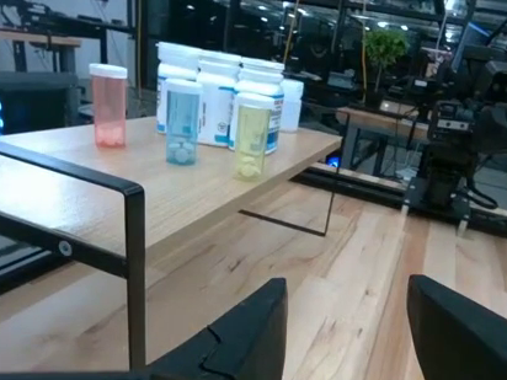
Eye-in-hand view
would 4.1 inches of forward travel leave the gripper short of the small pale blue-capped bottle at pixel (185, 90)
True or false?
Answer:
true
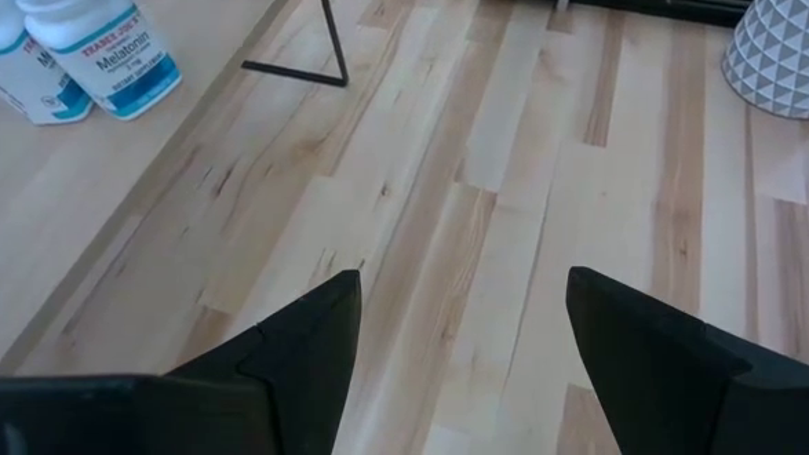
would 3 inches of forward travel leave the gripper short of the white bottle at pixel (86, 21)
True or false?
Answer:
true
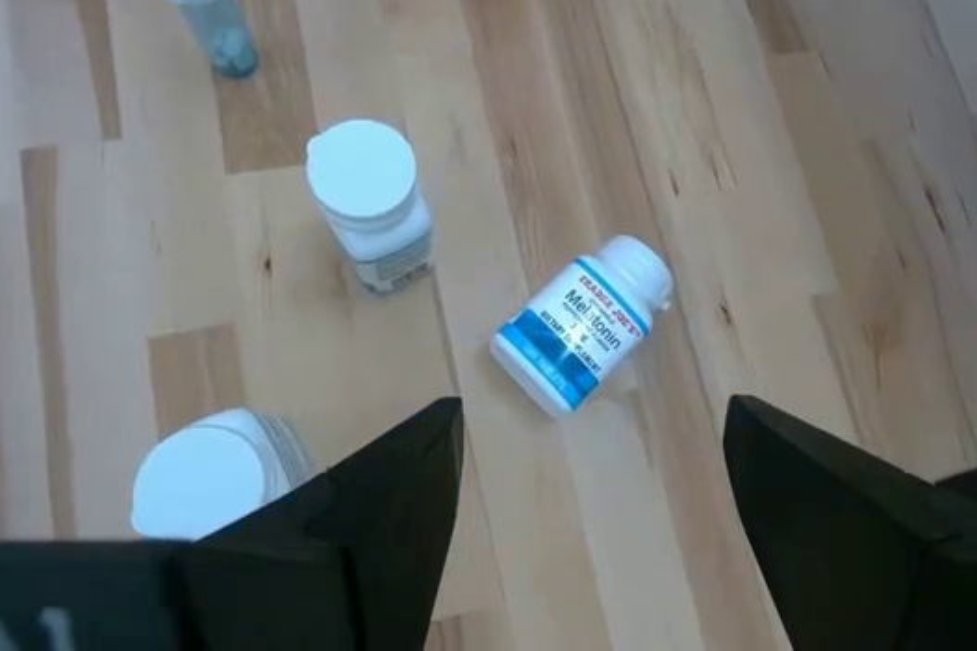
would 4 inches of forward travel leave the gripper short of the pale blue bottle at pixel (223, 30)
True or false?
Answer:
true
